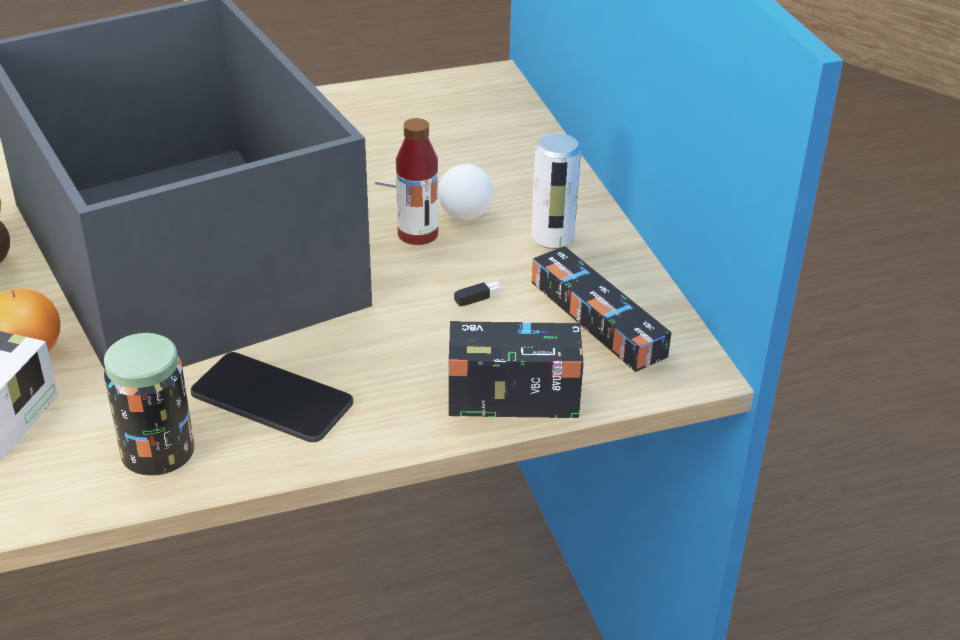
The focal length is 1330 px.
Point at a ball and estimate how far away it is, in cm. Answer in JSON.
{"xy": [465, 192], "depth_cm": 161.1}
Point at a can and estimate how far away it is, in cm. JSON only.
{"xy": [555, 190], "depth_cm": 155.6}
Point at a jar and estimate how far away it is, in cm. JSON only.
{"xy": [149, 404], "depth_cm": 123.5}
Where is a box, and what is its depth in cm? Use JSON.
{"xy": [601, 308], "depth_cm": 146.0}
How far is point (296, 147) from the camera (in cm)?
155.3
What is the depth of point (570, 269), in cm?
151.6
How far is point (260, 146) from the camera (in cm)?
167.6
